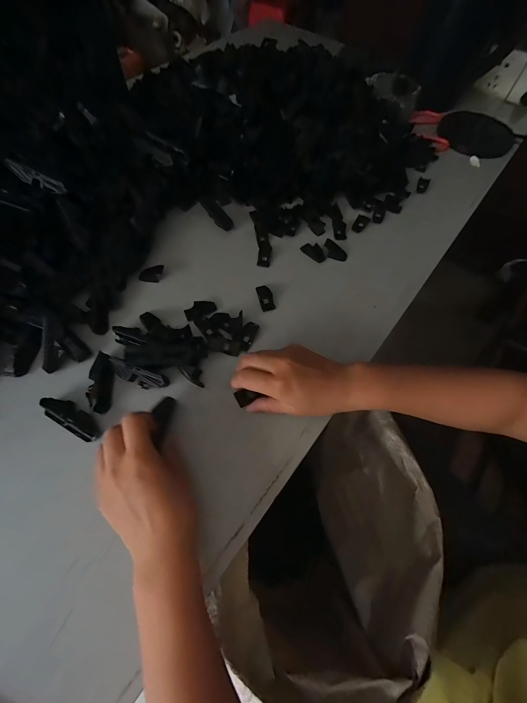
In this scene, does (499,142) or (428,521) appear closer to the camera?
(428,521)

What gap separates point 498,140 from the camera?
636mm

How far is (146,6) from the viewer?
1604 millimetres

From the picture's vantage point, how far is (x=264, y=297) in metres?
0.425

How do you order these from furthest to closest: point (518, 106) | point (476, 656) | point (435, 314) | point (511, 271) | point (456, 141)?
1. point (435, 314)
2. point (511, 271)
3. point (518, 106)
4. point (456, 141)
5. point (476, 656)

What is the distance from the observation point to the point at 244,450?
341mm

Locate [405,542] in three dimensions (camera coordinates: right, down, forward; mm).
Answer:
(172, 231, 372)

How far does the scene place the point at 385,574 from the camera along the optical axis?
0.379 m

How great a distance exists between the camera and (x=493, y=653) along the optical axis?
307 millimetres

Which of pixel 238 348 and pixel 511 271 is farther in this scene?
pixel 511 271

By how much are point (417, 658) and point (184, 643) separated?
0.746 feet

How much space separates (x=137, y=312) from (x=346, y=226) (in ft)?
1.142

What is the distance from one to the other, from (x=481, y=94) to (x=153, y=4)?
1850mm

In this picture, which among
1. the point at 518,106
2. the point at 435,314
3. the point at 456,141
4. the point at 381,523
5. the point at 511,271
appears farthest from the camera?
the point at 435,314

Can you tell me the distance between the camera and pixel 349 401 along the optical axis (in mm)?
321

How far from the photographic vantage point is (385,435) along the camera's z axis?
0.413 metres

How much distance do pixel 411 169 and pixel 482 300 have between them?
0.819 metres

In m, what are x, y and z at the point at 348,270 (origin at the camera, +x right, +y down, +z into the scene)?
(0.127, -0.121, 0.459)

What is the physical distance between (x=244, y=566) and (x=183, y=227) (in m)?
0.453

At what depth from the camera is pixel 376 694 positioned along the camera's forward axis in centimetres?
27.5

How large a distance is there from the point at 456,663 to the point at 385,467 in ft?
0.639

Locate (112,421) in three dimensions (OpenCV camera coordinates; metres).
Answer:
(-0.168, 0.077, 0.340)

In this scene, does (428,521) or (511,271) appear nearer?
(428,521)
